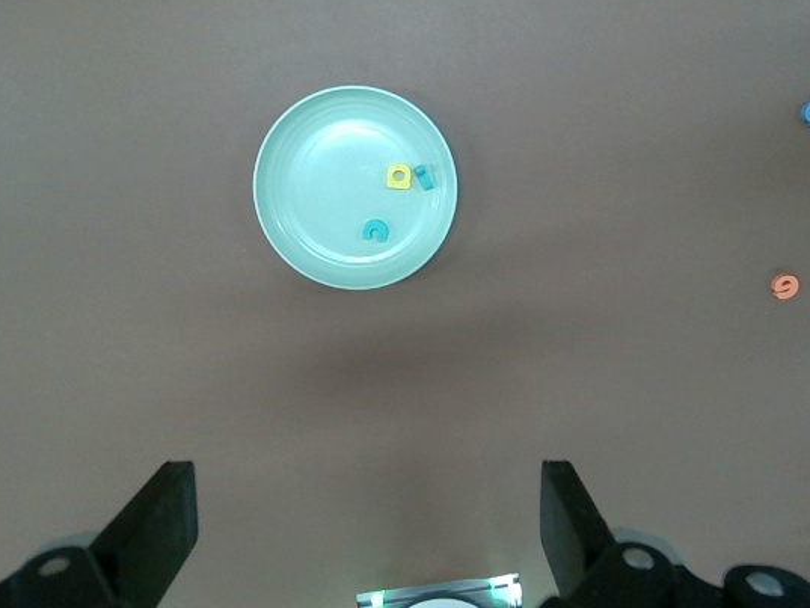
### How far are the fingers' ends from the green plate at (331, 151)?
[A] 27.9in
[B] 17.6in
B

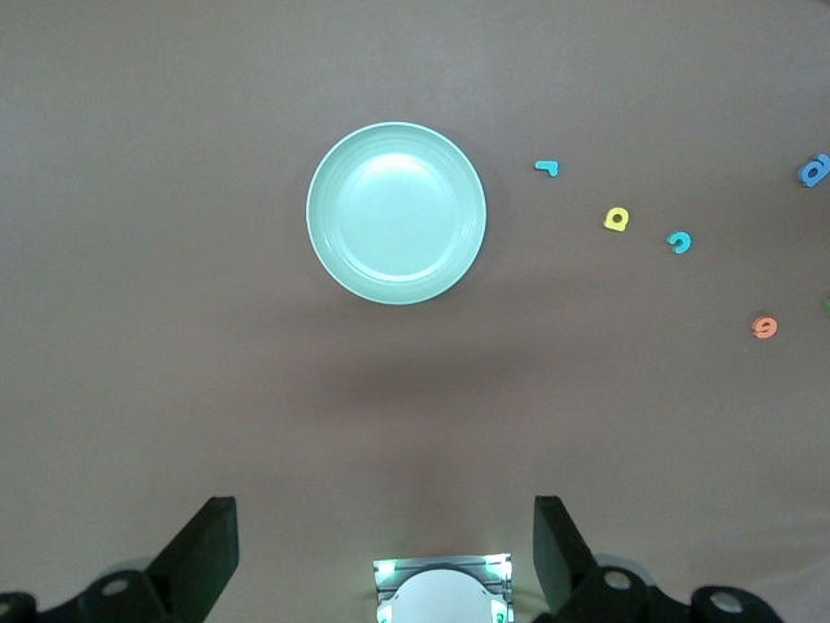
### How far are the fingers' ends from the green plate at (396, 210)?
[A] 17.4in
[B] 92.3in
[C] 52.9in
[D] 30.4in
A

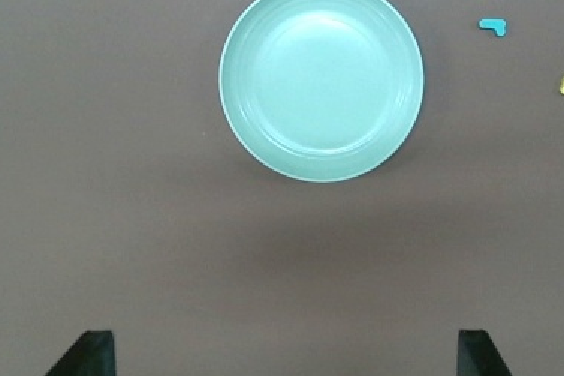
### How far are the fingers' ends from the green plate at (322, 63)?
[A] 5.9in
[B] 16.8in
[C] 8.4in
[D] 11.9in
B

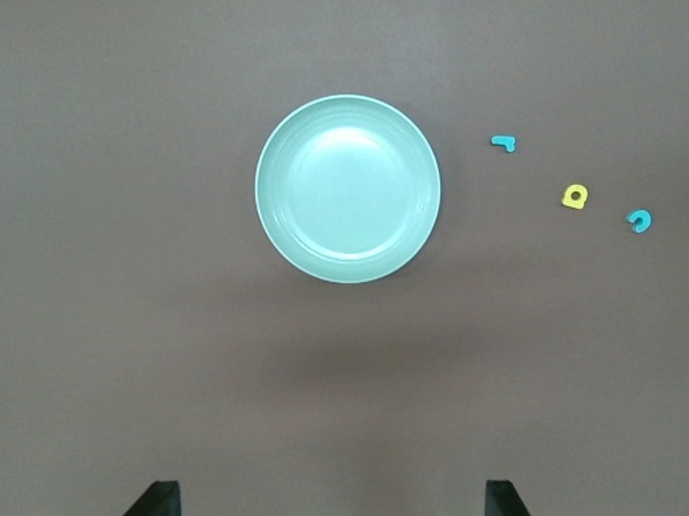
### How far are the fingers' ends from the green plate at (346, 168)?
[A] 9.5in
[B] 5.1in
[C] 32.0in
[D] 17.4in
D

